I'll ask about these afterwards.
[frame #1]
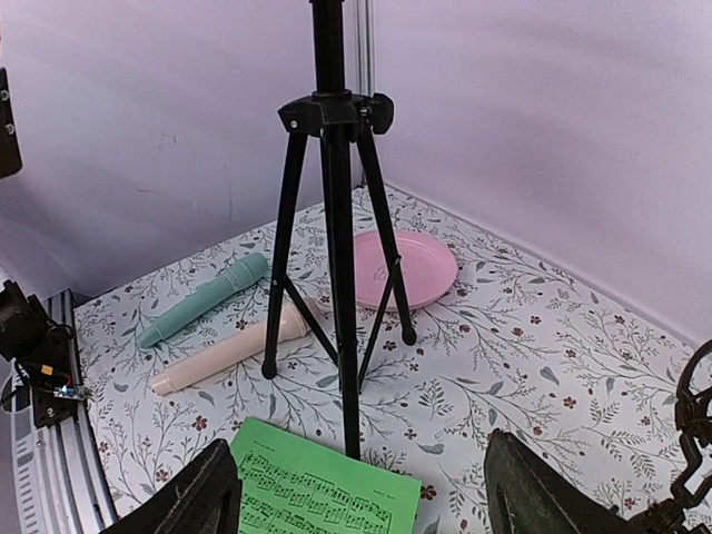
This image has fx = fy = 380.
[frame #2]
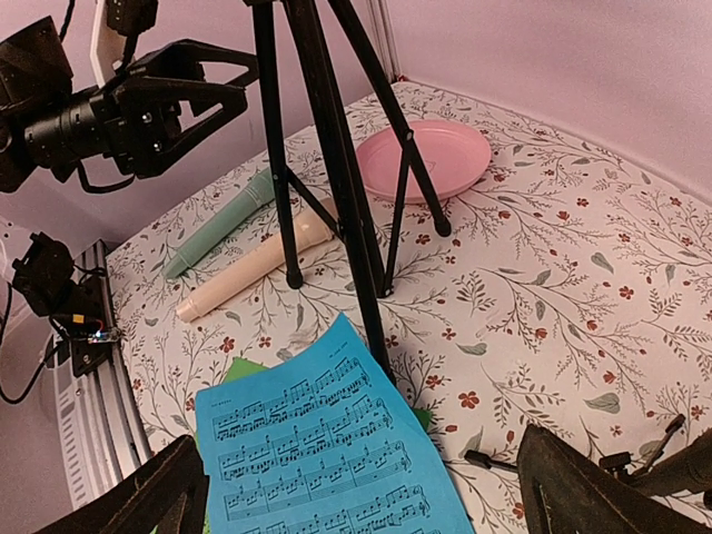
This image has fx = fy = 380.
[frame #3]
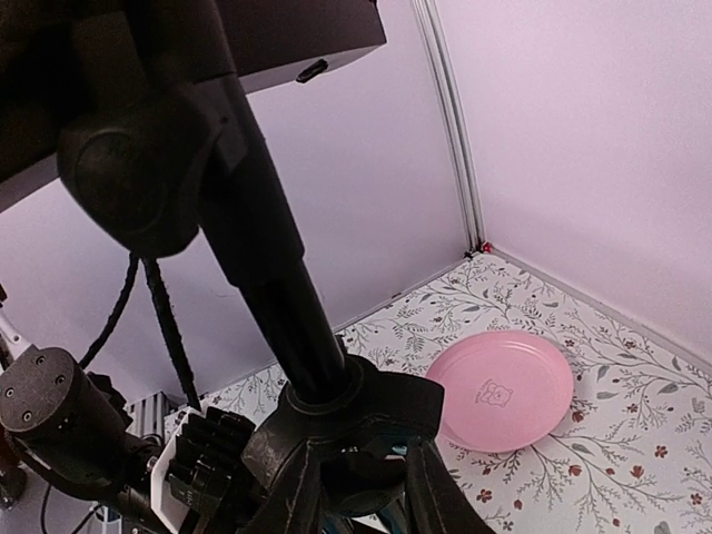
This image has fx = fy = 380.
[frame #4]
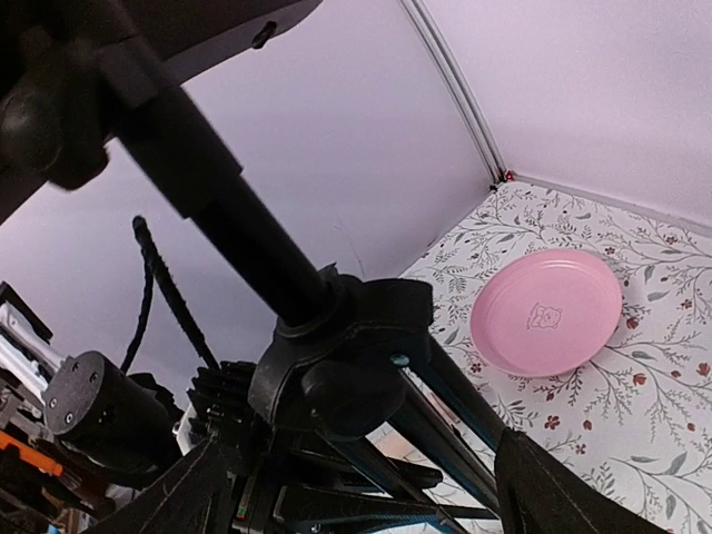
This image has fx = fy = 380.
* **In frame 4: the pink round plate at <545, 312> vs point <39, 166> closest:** Point <39, 166>
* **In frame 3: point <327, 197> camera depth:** 65.7 cm
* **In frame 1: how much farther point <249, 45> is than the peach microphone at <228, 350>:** 17.9 cm
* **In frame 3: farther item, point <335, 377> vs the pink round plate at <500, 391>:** The pink round plate at <500, 391>
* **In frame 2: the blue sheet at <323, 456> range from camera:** 29.0 cm
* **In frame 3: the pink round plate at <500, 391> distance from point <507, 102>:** 44.4 cm
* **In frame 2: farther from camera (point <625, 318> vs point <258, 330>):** Point <258, 330>
